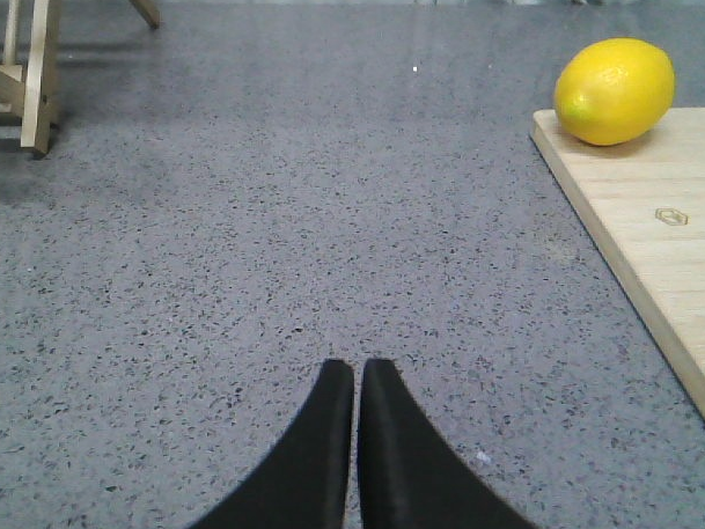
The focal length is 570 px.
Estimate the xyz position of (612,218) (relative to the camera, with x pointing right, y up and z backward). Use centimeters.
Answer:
(14.5, 2.6, -31.8)

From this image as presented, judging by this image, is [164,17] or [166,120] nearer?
[166,120]

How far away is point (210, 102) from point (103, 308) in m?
0.245

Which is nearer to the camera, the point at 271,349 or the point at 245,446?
the point at 245,446

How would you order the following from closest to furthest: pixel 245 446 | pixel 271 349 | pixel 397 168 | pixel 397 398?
pixel 397 398 < pixel 245 446 < pixel 271 349 < pixel 397 168

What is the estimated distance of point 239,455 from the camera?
0.749ft

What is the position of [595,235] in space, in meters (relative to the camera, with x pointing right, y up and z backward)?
(0.139, 0.017, -0.325)

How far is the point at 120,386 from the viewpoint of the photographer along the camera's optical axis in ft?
0.835

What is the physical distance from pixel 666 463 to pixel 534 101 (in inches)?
13.24

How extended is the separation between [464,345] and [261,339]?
0.317 feet

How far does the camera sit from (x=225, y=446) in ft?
0.759

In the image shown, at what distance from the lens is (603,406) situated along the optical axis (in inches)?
9.62

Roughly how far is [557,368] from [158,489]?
0.173m

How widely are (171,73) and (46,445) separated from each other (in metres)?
0.386

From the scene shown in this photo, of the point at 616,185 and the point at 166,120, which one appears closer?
the point at 616,185

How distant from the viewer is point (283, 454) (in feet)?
0.264

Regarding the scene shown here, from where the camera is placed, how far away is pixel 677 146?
38.1cm

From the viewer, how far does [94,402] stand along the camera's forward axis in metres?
0.248

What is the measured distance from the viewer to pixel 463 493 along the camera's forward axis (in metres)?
0.071

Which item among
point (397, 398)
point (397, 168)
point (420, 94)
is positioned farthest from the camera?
point (420, 94)

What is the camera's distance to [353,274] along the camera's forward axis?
1.017 feet

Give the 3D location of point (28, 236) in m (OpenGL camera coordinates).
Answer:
(-0.188, 0.016, -0.337)

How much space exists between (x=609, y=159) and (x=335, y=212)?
0.181 m
